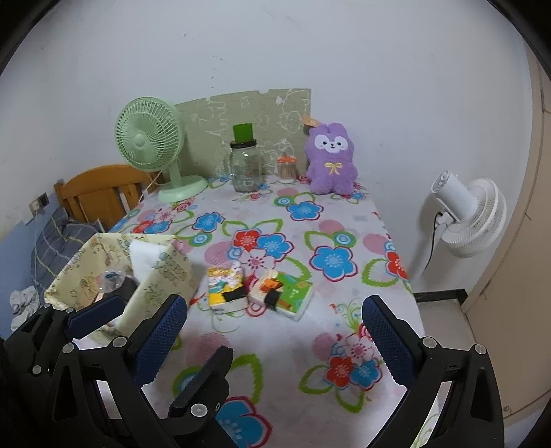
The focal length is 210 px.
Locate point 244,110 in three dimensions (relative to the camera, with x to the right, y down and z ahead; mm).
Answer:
(-91, -392, 576)

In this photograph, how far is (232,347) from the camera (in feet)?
0.759

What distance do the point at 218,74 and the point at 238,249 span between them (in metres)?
0.552

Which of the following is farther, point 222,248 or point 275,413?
point 222,248

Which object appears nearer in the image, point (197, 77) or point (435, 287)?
point (197, 77)

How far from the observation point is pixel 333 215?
1.507ft

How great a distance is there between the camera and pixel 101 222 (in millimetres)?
888

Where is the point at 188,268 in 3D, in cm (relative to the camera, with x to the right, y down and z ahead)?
(-12.0, 4.6, 28.0)

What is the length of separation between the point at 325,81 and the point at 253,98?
0.738 feet

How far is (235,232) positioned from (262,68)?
497 millimetres

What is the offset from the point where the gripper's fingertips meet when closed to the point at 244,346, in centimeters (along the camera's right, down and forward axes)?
(-3.7, 9.8, 10.2)

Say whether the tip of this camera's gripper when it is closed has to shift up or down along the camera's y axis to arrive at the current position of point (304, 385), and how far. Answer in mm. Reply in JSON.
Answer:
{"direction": "down", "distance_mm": 126}

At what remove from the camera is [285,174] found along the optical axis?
60.6 centimetres

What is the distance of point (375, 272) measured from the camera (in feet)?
1.028

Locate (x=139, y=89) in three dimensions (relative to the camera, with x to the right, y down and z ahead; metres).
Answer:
(-0.493, -0.541, 0.523)

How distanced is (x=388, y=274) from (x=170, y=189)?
0.631 m

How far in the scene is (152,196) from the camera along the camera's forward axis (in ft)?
2.102

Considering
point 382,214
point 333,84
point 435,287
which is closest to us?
point 333,84

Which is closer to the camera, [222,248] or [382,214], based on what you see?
[222,248]

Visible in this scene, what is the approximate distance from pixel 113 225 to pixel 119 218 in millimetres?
82

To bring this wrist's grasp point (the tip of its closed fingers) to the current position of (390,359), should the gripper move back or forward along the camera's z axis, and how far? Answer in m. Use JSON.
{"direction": "back", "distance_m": 0.057}

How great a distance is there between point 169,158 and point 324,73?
1.651 ft

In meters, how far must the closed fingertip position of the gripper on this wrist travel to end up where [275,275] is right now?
0.172

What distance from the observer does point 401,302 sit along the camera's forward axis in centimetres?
26.0

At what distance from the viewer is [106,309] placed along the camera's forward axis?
0.373 ft

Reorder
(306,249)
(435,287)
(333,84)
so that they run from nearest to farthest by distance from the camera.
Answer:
(306,249) < (333,84) < (435,287)

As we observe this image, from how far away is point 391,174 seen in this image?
0.623 m
